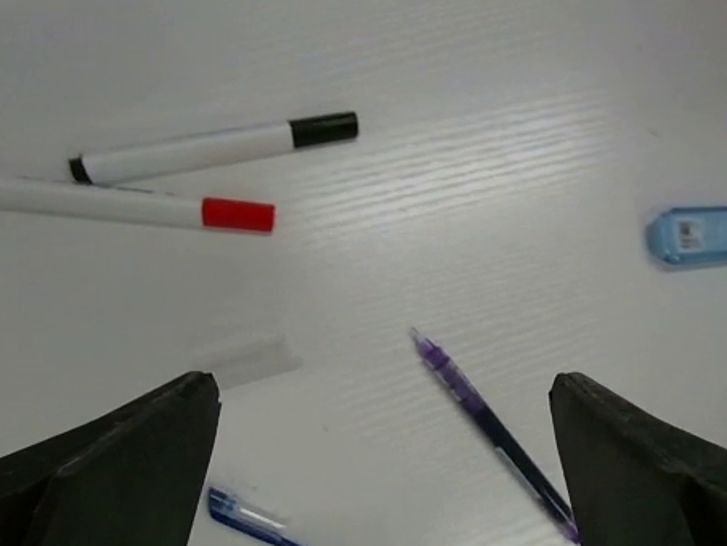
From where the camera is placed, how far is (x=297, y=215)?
0.28 m

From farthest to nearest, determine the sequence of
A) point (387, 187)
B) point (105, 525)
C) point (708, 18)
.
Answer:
point (708, 18), point (387, 187), point (105, 525)

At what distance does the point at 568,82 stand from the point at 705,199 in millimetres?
89

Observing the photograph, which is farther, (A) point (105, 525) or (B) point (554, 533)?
(B) point (554, 533)

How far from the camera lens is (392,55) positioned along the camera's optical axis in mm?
297

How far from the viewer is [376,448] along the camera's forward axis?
0.27 m

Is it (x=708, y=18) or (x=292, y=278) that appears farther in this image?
(x=708, y=18)

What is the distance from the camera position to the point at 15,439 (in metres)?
0.26

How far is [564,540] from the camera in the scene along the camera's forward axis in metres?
0.27

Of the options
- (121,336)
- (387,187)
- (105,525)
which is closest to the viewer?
(105,525)

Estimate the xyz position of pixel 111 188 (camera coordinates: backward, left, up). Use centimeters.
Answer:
(-27.2, 10.5, 3.5)

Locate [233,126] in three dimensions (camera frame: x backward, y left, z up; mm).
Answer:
(-285, 57, 64)

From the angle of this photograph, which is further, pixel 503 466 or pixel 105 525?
pixel 503 466

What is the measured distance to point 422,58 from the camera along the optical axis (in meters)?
0.30

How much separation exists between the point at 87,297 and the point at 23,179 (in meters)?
0.05

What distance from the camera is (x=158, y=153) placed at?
0.28m

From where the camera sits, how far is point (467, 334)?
28.1 cm

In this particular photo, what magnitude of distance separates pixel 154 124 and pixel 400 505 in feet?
0.64

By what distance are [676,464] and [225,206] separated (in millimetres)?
222

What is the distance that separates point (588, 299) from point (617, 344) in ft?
0.08

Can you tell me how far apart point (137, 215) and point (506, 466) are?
193 millimetres

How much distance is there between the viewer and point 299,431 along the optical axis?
10.53 inches

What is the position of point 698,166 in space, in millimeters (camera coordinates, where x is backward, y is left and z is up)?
(-304, -167, 53)
